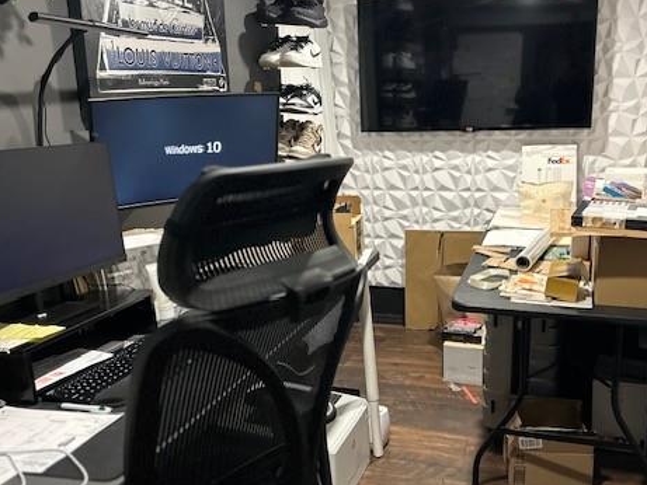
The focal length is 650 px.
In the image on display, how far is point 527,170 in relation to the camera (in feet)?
12.5

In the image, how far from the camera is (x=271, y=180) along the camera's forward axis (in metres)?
0.91

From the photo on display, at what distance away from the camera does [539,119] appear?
3766 millimetres

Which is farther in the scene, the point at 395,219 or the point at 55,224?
the point at 395,219

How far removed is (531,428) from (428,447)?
0.50 metres

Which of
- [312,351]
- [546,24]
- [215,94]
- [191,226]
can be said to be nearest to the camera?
[191,226]

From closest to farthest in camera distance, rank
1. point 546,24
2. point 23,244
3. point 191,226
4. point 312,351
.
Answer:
point 191,226, point 312,351, point 23,244, point 546,24

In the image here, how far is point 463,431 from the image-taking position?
290cm

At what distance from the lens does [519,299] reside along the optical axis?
217 cm

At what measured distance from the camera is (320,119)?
353 centimetres

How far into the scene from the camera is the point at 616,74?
3.67 metres

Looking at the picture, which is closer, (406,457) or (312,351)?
(312,351)

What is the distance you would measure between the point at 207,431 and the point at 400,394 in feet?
7.80

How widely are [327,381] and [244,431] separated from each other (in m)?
0.19

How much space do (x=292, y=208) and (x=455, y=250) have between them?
122 inches

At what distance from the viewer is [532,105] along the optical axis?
3759 millimetres

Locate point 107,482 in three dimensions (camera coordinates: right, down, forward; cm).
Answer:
(-39, 43, 119)

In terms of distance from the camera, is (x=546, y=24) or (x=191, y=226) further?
(x=546, y=24)

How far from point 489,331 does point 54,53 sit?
191 centimetres

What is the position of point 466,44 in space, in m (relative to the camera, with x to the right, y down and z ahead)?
(0.84, -1.16, 3.79)

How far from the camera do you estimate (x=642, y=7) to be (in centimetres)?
355

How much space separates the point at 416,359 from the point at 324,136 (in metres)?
1.43

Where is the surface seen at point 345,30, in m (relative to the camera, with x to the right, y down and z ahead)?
(0.14, -1.33, 4.07)
